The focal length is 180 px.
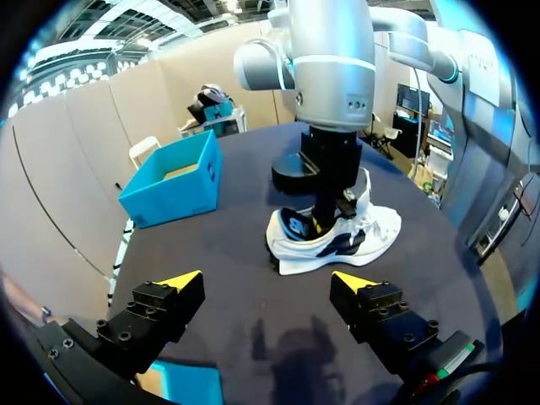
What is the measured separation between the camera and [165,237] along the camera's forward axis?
0.452m

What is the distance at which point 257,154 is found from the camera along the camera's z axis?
2.371 feet

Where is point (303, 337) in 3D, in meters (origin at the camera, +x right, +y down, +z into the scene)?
(0.057, 0.212, 0.231)

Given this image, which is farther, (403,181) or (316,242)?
(403,181)

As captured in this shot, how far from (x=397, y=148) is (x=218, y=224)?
2.793m

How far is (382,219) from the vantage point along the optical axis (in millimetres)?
293

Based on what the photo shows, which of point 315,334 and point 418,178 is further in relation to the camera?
point 418,178

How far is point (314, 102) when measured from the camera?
6.15 inches

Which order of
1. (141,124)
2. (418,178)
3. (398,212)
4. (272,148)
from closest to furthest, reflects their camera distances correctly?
(398,212)
(272,148)
(418,178)
(141,124)

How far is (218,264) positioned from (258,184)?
290mm

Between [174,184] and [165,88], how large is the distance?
2532mm

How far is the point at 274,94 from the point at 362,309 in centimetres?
244.2

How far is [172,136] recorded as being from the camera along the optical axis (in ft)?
7.564

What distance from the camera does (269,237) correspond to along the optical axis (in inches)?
11.64

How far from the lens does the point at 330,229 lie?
280mm

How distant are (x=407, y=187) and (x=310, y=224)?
39.8 cm

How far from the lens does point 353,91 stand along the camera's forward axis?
0.133 meters

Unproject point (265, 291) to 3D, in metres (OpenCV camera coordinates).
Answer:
(-0.005, 0.157, 0.306)

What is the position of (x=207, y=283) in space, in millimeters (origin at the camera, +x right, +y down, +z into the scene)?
(-125, 158, 333)

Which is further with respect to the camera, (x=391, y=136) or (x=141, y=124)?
(x=141, y=124)

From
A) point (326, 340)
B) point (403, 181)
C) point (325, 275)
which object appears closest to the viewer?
point (326, 340)

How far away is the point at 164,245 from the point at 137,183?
11.25 inches

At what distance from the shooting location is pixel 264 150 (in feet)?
2.442
